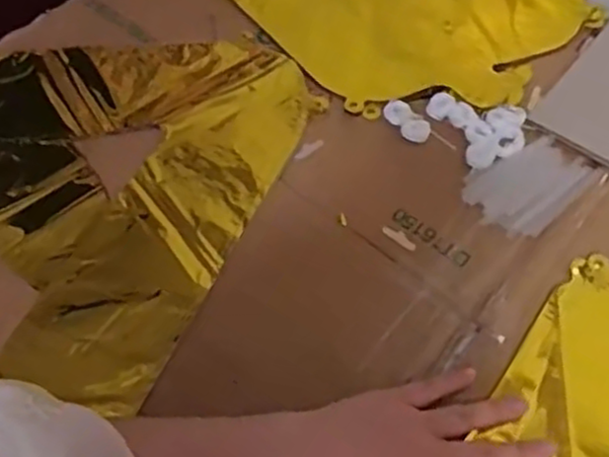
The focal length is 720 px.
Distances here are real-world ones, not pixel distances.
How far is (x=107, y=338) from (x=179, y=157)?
6.34 inches

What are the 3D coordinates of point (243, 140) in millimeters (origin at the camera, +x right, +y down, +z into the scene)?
(-50, -72, 584)

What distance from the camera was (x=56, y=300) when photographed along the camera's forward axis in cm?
51.1

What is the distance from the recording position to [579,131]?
674 mm

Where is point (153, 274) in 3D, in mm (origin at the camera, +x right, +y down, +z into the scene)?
(-112, 34, 525)

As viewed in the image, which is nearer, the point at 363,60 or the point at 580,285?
the point at 580,285

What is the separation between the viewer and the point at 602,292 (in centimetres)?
51.6

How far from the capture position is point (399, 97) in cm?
60.8

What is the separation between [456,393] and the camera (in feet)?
1.57

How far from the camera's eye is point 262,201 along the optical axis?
1.826 ft

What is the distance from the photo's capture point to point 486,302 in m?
0.52

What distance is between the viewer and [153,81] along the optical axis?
62.1 cm

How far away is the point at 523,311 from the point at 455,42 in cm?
26.4

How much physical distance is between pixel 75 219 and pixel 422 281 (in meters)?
0.27

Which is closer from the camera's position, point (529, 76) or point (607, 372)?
point (607, 372)

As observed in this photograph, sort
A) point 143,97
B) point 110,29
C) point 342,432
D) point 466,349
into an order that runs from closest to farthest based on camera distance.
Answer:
point 342,432 → point 466,349 → point 143,97 → point 110,29

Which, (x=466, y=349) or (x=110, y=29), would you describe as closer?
(x=466, y=349)

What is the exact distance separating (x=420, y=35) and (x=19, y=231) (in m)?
0.39

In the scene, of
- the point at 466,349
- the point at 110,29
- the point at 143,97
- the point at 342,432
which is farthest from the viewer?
the point at 110,29

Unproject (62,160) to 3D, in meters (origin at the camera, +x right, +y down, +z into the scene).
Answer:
(-0.200, -0.056, 0.580)

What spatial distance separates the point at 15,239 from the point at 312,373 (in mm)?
251

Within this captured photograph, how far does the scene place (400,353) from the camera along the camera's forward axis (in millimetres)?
496

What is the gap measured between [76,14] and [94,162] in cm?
18.7
